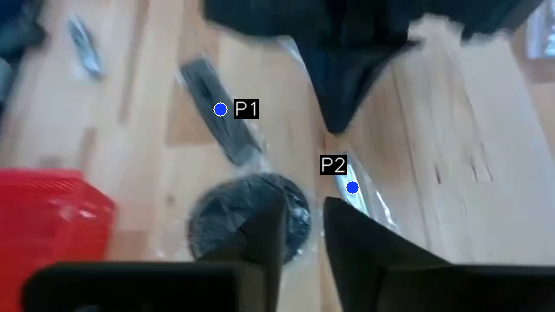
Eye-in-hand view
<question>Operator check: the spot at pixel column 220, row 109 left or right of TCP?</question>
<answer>Left.</answer>
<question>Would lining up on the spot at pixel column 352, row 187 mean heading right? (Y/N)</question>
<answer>Y.</answer>
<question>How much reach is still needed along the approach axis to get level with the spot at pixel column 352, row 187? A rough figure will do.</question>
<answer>0.10 m.</answer>
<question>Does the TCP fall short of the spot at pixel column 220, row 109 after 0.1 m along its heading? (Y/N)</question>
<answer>Y.</answer>
